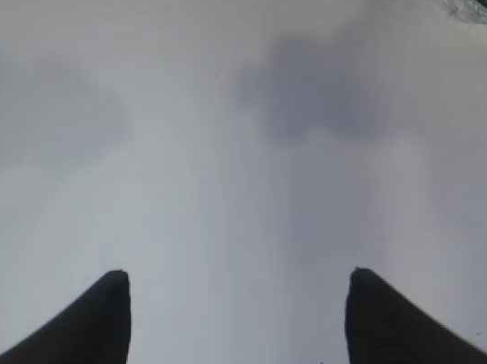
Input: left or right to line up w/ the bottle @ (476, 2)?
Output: right
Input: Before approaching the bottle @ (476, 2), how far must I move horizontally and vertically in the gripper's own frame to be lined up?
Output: right by 5.5in / up by 3.1in
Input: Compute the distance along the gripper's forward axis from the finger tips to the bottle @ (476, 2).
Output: ~7.1in
